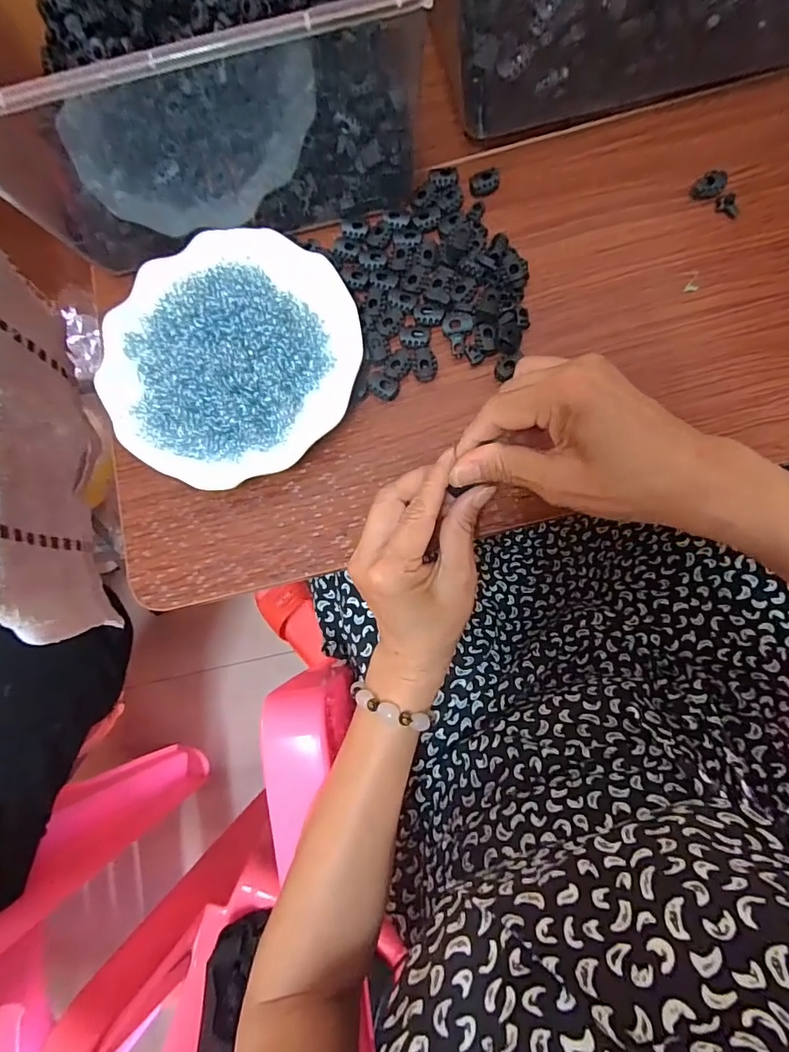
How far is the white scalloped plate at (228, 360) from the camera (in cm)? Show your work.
Endpoints: (101, 360), (363, 360)
True size ~ 18.3 cm
Apparent size = 363 - 101 = 262 px
Focal length ~ 490 px
Depth = focal length * true size / apparent size = 490 * 18.3 / 262 = 34.2 cm
